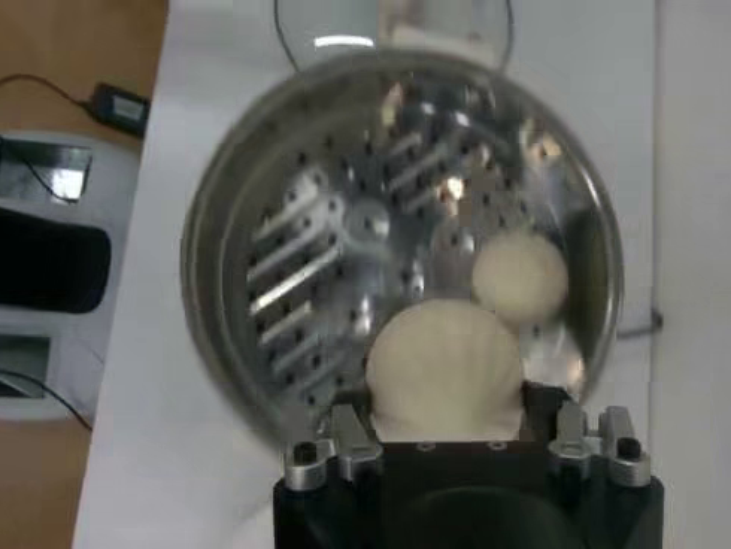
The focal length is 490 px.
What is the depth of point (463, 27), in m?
0.576
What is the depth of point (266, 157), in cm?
38.2
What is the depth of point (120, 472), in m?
0.475
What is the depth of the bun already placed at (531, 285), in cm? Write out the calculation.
Actual size ≈ 7.4 cm
Endpoints: (483, 248), (560, 307)
Apparent size = √((560 − 483)² + (307 − 248)²) = 97 px
Distance from the camera = focal length × actual size / apparent size = 490 × 7.4 / 97 = 37.4 cm
